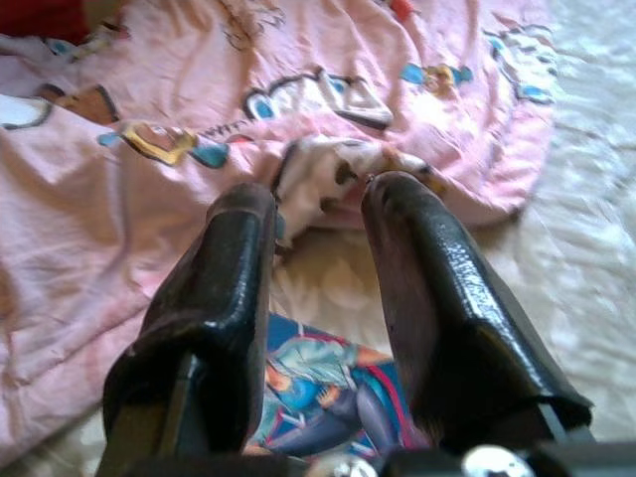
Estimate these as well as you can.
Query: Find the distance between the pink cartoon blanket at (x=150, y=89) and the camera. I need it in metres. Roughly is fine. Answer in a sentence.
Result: In camera coordinates, the pink cartoon blanket at (x=150, y=89) has a depth of 0.48m.
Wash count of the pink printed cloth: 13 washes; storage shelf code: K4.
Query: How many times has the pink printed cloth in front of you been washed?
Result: 13 washes.
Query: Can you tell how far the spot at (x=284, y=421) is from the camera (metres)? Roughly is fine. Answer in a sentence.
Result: The camera is separated from the spot at (x=284, y=421) by 0.29m.
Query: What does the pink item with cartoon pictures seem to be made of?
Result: It seems to be made of soft fabric.
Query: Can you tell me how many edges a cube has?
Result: A cube has twelve edges.
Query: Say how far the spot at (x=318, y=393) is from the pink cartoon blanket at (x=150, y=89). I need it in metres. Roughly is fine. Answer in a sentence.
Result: The estimated distance from the pink cartoon blanket at (x=150, y=89) to the spot at (x=318, y=393) is 0.40m.
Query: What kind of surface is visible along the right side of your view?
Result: It is a pale, whitish surface with a faint pattern.
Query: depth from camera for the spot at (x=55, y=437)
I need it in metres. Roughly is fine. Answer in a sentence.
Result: The spot at (x=55, y=437) sits 0.29m from the camera.
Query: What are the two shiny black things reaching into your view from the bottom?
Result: They appear to be the fingers of my own gripper.
